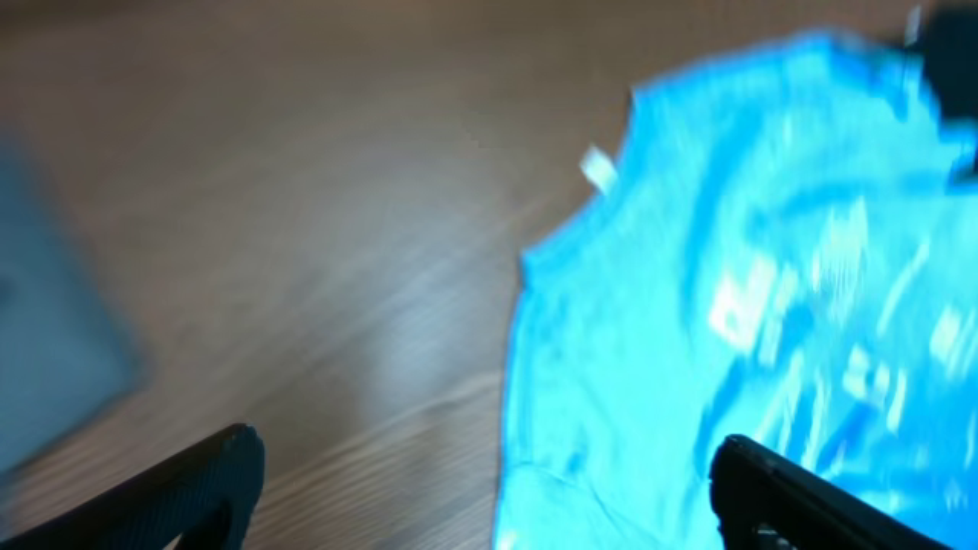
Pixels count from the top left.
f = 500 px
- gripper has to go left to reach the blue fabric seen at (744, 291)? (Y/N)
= N
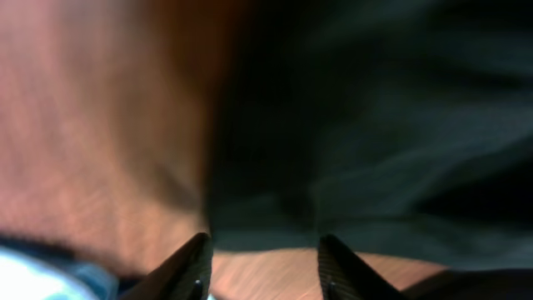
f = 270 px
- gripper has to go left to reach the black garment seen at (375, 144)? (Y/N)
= N
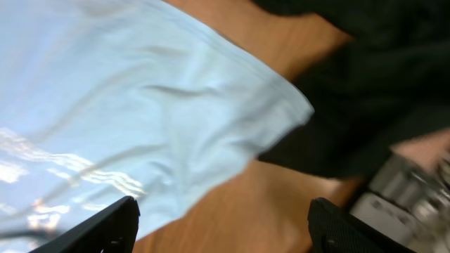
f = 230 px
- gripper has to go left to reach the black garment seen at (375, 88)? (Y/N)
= N
